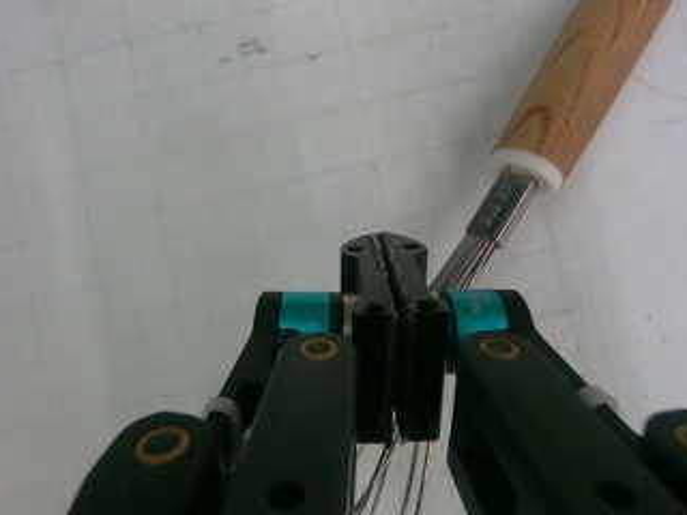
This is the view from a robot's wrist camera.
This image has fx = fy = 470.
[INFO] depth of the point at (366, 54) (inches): 5.8
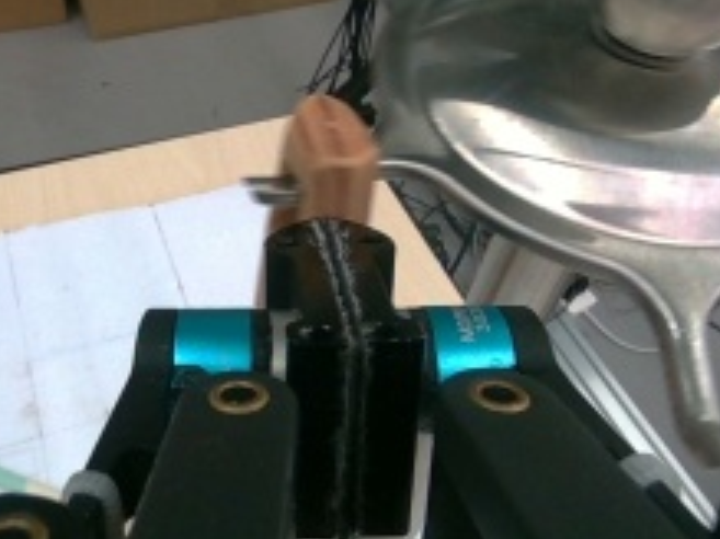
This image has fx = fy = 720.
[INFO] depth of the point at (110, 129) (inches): 62.8
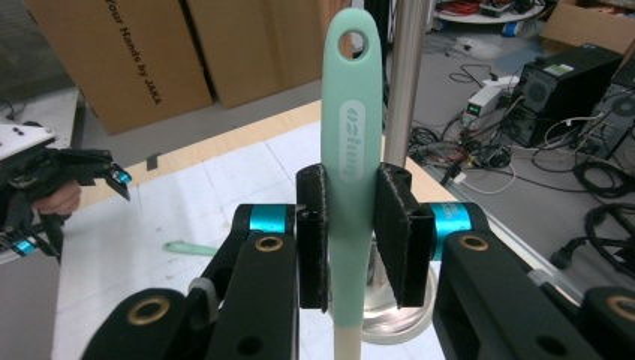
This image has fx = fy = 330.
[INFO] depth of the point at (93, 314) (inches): 16.6
